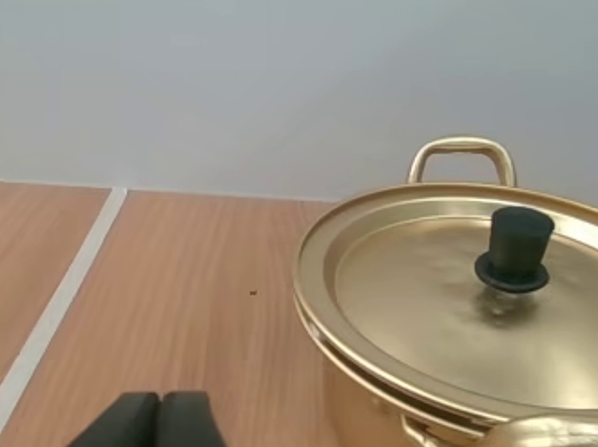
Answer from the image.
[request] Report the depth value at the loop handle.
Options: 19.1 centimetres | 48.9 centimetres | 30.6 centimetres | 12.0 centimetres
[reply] 19.1 centimetres
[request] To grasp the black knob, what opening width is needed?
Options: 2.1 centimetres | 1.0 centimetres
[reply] 2.1 centimetres
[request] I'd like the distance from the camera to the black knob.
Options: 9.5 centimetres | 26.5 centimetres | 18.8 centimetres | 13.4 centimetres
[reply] 26.5 centimetres
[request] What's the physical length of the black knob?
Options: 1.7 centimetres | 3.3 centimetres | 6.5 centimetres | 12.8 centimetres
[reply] 3.3 centimetres
